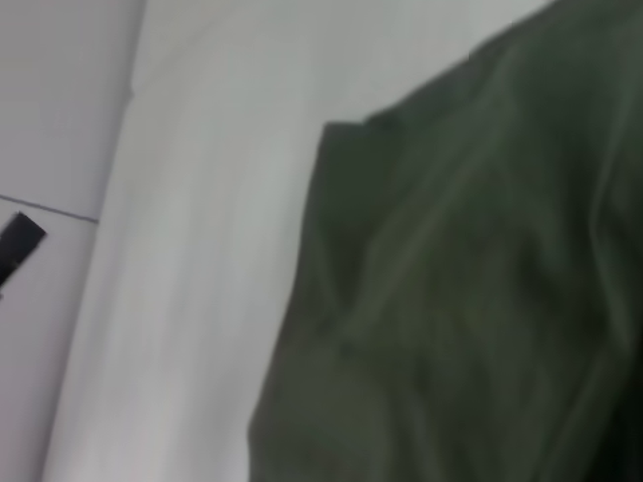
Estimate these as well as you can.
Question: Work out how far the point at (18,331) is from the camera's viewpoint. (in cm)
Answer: 92.7 cm

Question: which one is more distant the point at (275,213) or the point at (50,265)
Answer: the point at (50,265)

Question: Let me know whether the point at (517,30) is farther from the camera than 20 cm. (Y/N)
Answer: Y

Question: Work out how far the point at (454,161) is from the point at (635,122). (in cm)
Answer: 10.8 cm

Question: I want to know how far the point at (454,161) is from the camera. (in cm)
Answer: 39.2 cm

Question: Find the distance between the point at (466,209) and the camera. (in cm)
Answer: 35.8 cm

